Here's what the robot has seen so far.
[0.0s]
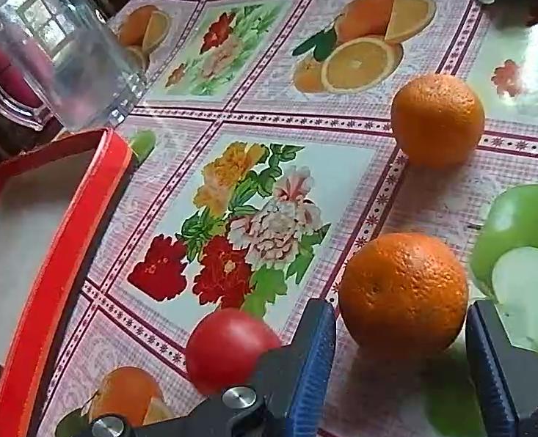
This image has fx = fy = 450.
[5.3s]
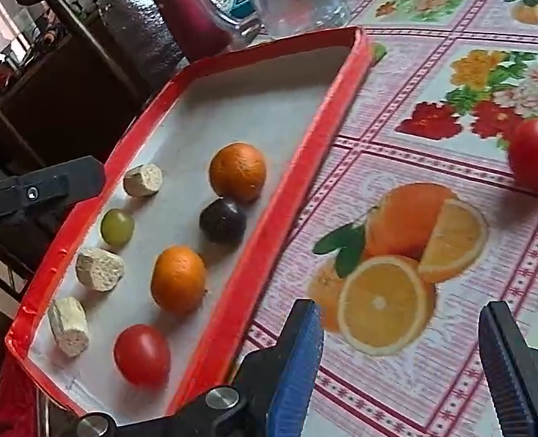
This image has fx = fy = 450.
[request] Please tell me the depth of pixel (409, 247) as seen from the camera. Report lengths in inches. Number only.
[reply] 7.9
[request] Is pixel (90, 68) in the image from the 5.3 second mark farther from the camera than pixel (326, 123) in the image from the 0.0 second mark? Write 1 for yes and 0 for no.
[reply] 1
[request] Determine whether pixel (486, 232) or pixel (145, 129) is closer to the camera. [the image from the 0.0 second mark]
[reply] pixel (486, 232)
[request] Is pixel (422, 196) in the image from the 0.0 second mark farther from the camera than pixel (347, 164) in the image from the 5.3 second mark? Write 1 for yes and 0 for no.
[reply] 0
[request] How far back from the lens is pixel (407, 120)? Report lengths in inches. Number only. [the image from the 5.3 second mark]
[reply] 10.1
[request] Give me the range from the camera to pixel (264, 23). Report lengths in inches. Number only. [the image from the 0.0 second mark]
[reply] 11.8
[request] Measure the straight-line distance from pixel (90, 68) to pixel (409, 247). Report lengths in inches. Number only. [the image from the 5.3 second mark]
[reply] 46.5
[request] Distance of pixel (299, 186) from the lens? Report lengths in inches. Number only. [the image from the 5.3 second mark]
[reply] 9.5
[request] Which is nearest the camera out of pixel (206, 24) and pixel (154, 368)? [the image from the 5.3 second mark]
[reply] pixel (154, 368)
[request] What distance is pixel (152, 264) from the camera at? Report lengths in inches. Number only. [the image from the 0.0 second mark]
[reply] 8.4
